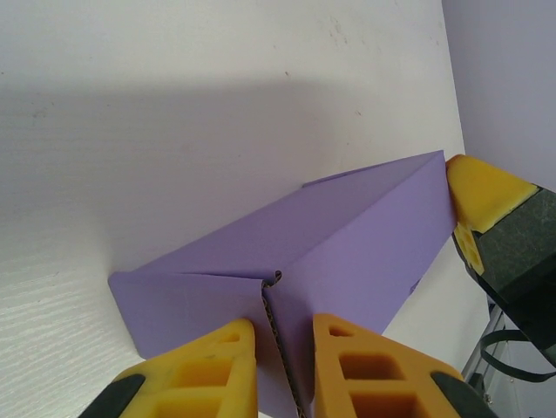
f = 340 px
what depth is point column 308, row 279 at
It's roughly 9.7 centimeters from the lens.
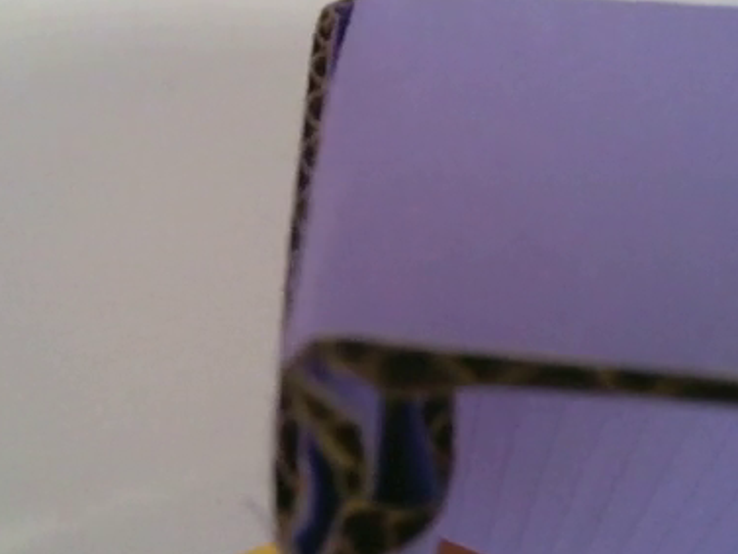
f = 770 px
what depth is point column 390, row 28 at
It's roughly 6.8 centimeters from the lens.
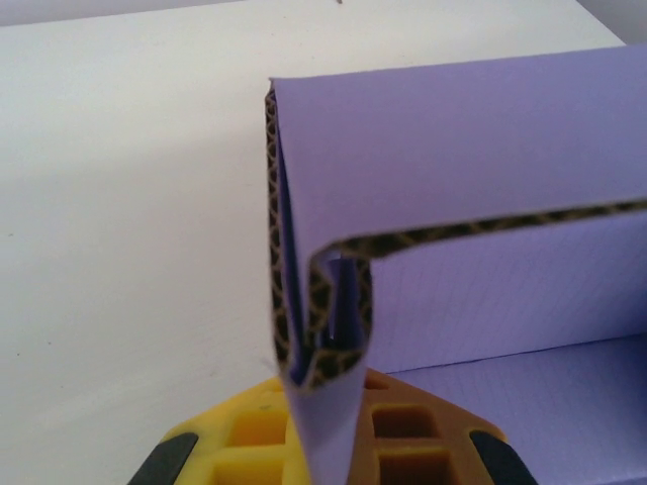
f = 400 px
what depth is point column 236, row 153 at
It's roughly 32.2 centimeters from the lens.
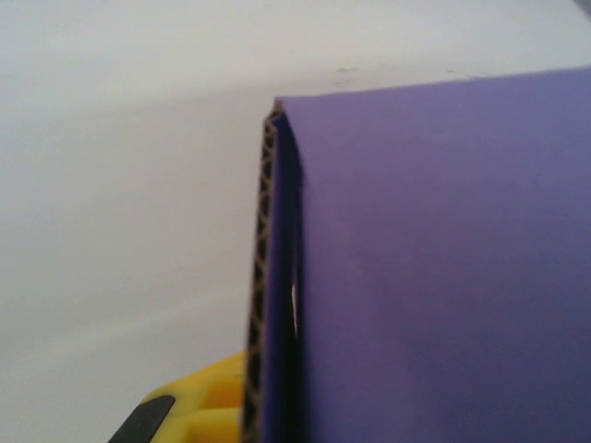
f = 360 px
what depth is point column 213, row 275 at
It's roughly 25.7 centimeters from the lens.
